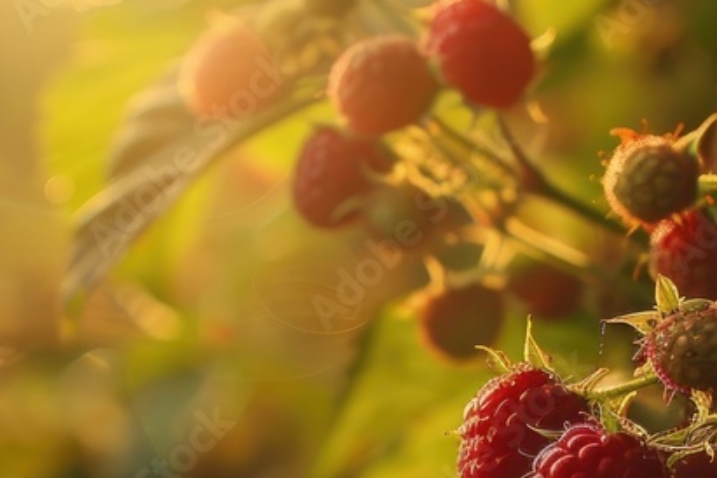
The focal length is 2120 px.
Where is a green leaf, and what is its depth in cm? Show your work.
Position in the image: (152, 178)
Edge pixels: (63, 276), (307, 91)
Size in pixels = √((307 - 63)² + (276 - 91)²) = 306 px
True size ≈ 5.5 cm
Depth = focal length × true size / size in pixels = 2120 × 5.5 / 306 = 38.1 cm
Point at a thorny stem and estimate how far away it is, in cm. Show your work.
Position in the image: (552, 189)
Edge pixels: (499, 135), (623, 234)
Size in pixels = √((623 - 499)² + (234 - 135)²) = 159 px
True size ≈ 2.6 cm
Depth = focal length × true size / size in pixels = 2120 × 2.6 / 159 = 34.7 cm
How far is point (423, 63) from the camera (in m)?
0.341
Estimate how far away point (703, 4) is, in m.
0.475
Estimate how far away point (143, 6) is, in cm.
47.2
